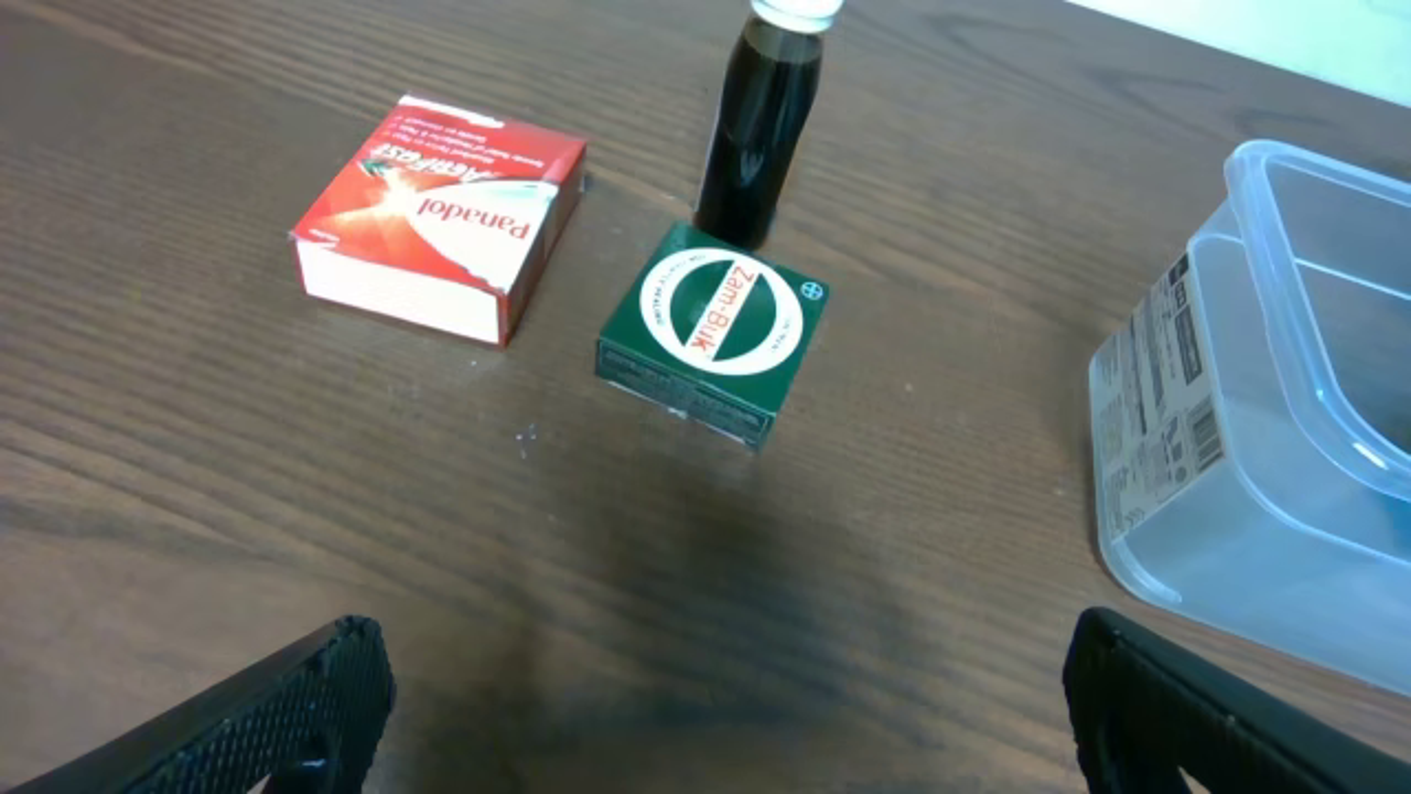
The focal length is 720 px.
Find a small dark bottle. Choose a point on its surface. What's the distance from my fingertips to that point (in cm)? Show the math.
Where the fingertips would meet: pixel (704, 651), depth ≈ 9.5 cm
Small dark bottle: pixel (777, 62), depth ≈ 23.4 cm
Forward = object depth − fingertip depth = 23.4 − 9.5 = 13.9 cm
Right of the fingertips ≈ 2.2 cm
Down from the fingertips ≈ -14.3 cm
Total distance = √(forward² + right² + down²) = √(13.9² + 2.2² + (-14.3)²) = 20.1 cm
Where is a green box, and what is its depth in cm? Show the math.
Position in the image: (702, 340)
Edges: (628, 293), (797, 370)
Size in pixels = √((797 − 628)² + (370 − 293)²) = 186 px
True size ≈ 6.2 cm
Depth = focal length × true size ÷ size in pixels = 720 × 6.2 ÷ 186 = 24.0 cm
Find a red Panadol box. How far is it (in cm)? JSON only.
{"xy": [428, 230], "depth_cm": 23.4}
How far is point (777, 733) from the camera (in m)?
0.192
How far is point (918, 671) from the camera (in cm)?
20.9
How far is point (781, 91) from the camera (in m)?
0.240
